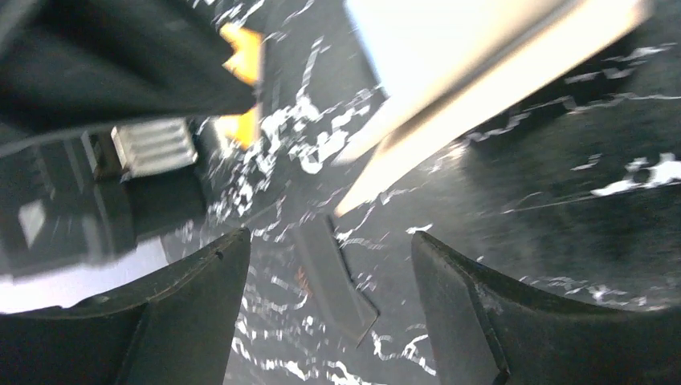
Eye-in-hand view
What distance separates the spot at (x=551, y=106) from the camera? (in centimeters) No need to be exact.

14 cm.

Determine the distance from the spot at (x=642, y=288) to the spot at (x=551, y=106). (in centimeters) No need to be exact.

8 cm.

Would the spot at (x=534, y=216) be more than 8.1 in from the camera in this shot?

No.

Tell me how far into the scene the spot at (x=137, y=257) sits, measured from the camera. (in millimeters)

618 mm.

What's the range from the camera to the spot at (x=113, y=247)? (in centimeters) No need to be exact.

35 cm.

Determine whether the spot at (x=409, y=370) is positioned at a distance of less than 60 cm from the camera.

Yes.

